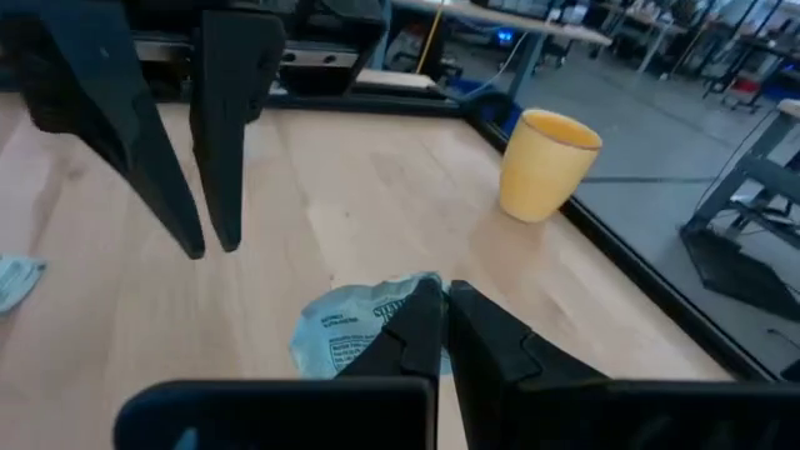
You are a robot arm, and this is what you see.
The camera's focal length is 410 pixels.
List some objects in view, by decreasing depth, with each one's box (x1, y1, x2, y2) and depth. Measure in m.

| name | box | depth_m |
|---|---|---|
| yellow cup | [500, 109, 602, 222] | 0.390 |
| white plastic packet | [0, 255, 46, 314] | 0.247 |
| white plastic packet | [290, 272, 445, 379] | 0.117 |

